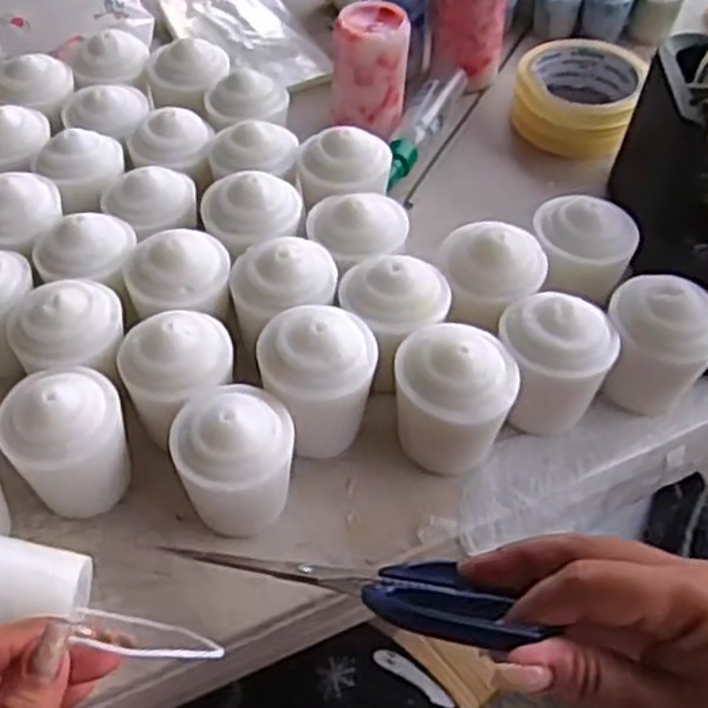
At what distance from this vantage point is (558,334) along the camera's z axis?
0.417 meters

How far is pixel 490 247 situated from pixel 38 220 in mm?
256

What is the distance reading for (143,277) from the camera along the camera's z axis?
446 mm

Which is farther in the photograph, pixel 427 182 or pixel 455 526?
pixel 427 182

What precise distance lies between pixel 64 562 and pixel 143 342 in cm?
11.0

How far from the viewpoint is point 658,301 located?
17.03 inches

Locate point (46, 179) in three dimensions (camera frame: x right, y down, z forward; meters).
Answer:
(-0.184, -0.105, 0.491)

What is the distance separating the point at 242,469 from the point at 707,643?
0.190m

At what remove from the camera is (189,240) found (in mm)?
453

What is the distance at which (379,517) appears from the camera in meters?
0.433

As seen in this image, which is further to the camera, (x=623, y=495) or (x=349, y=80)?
(x=349, y=80)

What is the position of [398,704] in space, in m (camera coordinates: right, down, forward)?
(0.026, 0.214, 0.529)

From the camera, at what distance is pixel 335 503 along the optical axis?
0.436m

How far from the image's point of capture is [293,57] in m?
0.673

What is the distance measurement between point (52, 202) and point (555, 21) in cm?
44.5

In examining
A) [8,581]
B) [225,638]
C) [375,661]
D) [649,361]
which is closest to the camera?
[8,581]

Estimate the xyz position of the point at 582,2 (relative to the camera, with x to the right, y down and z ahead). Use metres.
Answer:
(0.183, -0.284, 0.692)

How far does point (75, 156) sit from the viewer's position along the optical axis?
20.05 inches

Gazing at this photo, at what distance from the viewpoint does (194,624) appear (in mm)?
397

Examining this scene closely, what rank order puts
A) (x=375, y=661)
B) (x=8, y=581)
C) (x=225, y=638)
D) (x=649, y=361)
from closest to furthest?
(x=8, y=581)
(x=225, y=638)
(x=649, y=361)
(x=375, y=661)

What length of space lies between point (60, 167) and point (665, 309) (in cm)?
35.5

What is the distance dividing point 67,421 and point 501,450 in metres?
0.223

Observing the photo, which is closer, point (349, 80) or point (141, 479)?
point (141, 479)
